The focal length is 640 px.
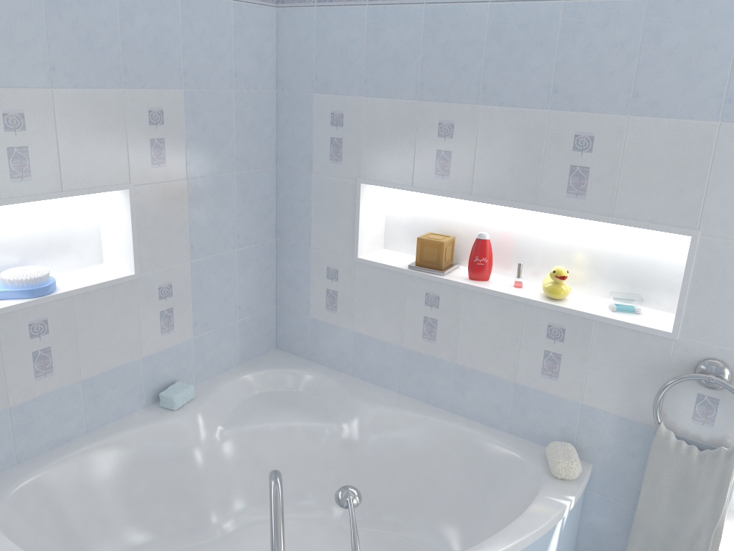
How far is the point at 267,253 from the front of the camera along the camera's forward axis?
2934 mm

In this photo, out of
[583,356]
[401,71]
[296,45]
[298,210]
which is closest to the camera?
[583,356]

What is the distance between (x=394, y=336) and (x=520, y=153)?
0.93 m

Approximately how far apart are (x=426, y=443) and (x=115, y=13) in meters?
1.92

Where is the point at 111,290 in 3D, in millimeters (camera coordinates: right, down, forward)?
(-921, 53, 2292)

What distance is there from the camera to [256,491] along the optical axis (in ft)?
8.50

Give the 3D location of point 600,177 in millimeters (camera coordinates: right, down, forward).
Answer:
(755, -317, 2058)

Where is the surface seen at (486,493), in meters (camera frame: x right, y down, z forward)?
(0.45, 0.82, 2.40)

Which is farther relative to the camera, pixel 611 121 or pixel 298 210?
pixel 298 210

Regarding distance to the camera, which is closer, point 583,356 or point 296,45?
point 583,356

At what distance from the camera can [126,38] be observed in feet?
7.01

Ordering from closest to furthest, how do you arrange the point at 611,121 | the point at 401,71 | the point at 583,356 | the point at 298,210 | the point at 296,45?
the point at 611,121 → the point at 583,356 → the point at 401,71 → the point at 296,45 → the point at 298,210

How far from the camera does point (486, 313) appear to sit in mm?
2409

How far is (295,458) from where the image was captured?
2.63 meters

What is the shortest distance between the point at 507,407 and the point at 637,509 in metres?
0.55

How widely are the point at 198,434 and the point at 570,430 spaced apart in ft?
4.63

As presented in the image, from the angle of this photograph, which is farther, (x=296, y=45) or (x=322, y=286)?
(x=322, y=286)

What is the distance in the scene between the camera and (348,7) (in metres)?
2.46

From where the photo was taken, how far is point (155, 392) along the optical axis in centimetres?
256

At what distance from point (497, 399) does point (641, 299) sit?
0.66m

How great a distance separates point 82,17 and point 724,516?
2586mm

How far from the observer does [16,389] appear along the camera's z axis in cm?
208

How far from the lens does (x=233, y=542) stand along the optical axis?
2435 millimetres
